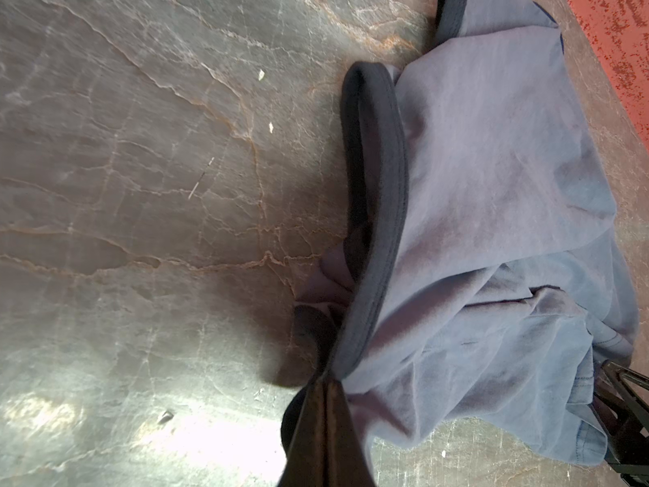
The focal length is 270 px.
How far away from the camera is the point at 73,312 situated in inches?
4.78

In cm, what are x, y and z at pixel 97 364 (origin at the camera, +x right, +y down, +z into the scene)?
(-10.3, 5.1, 12.5)

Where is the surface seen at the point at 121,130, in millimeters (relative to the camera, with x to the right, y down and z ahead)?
(-98, -51, 131)

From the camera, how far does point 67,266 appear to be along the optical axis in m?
0.12

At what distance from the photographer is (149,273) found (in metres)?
0.14

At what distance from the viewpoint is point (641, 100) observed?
0.46 metres

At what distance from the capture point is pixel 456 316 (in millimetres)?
194

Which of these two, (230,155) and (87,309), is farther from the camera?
(230,155)

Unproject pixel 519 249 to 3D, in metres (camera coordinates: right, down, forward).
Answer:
(0.146, 0.004, 0.204)

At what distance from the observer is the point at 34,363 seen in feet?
0.38

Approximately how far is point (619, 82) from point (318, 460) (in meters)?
0.69

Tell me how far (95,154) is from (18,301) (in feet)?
0.21

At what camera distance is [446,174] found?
0.20 m

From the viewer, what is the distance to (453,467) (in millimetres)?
236

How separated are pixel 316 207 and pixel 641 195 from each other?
0.65 meters

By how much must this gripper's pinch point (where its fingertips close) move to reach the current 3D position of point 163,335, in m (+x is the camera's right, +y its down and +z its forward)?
(-0.080, -0.007, 0.043)

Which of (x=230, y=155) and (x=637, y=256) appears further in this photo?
(x=637, y=256)

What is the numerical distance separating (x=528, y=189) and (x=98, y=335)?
12.25 inches

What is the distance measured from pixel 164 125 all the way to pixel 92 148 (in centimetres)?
3.3

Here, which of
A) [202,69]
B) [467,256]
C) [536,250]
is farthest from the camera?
[536,250]

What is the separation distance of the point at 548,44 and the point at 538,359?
11.39 inches

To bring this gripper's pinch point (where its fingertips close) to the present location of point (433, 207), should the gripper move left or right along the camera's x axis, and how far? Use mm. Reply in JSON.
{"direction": "right", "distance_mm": 76}

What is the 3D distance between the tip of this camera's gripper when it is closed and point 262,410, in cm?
8.4

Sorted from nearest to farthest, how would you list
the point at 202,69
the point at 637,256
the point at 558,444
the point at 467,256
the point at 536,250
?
the point at 202,69 → the point at 467,256 → the point at 536,250 → the point at 558,444 → the point at 637,256

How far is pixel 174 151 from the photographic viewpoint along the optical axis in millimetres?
142

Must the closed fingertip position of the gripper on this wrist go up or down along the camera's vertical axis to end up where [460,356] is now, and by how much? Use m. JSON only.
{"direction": "down", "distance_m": 0.029}

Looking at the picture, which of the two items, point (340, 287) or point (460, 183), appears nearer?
point (340, 287)
